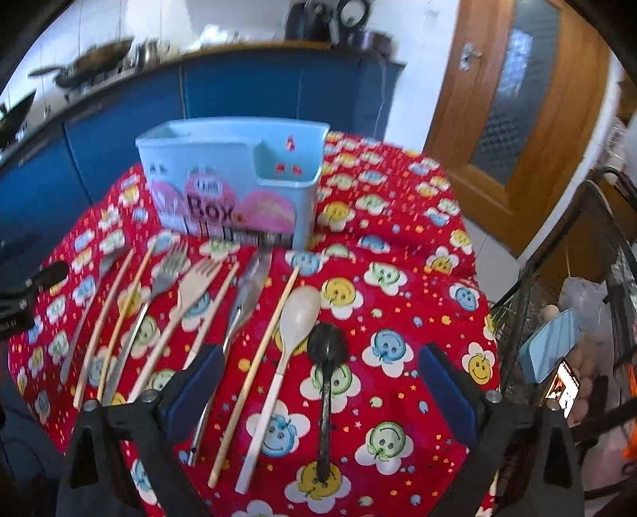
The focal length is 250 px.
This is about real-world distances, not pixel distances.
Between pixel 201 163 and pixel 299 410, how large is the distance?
0.671 ft

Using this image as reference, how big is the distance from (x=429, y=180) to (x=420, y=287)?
24.2 cm

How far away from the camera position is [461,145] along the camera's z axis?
44.24 inches

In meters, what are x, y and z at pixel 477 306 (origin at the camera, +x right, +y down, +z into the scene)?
(0.159, 0.045, 0.206)

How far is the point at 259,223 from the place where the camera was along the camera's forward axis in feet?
0.73

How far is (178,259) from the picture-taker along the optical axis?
214 millimetres

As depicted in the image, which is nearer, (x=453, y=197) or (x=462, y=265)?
(x=462, y=265)

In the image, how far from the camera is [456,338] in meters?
0.18

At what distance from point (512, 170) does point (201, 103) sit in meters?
1.48

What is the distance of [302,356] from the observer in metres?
0.17

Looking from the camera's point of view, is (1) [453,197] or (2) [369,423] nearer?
(2) [369,423]

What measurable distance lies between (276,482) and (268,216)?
0.685 ft

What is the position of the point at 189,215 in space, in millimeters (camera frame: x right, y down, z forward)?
(-132, -46, 226)

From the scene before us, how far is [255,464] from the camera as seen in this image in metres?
0.11

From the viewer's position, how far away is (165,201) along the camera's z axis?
0.22 metres

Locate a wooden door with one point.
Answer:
(519, 118)

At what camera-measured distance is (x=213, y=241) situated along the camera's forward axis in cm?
23.9

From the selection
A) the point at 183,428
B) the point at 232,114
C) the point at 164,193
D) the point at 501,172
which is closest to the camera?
the point at 183,428
